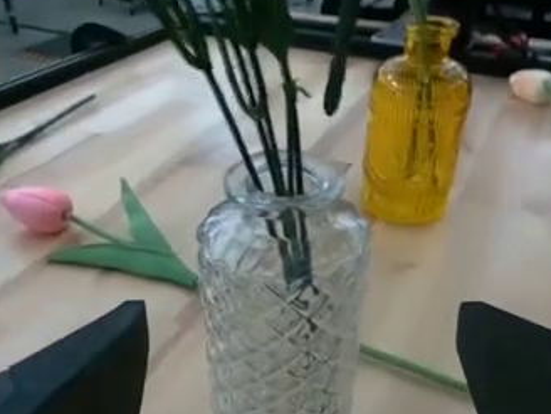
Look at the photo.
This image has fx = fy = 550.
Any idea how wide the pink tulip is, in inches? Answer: 1.6
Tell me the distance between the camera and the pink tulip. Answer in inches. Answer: 14.1
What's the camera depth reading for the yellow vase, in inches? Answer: 13.5
